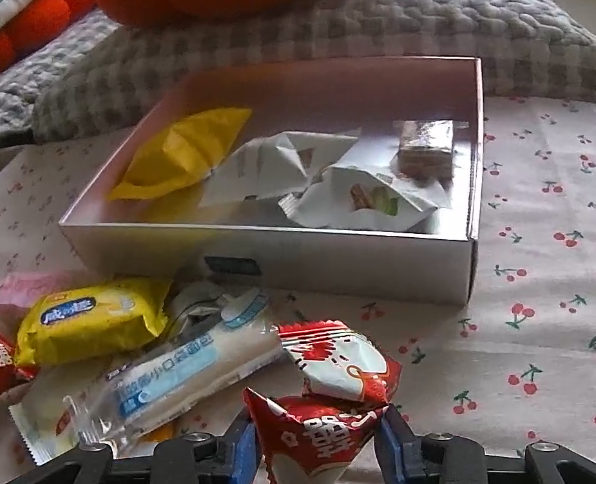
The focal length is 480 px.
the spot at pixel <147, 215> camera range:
32.5 cm.
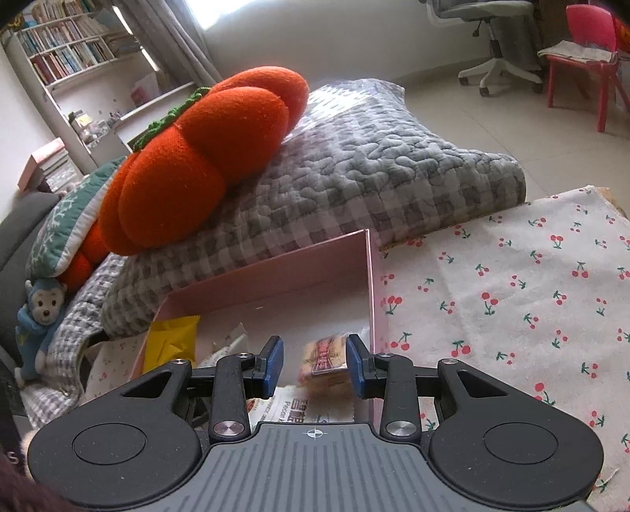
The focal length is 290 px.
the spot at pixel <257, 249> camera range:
30.6 cm.
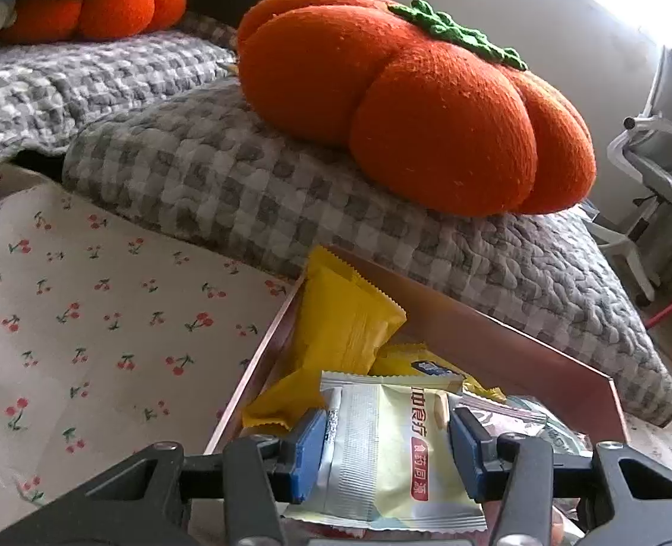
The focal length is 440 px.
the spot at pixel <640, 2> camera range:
142.4 cm.
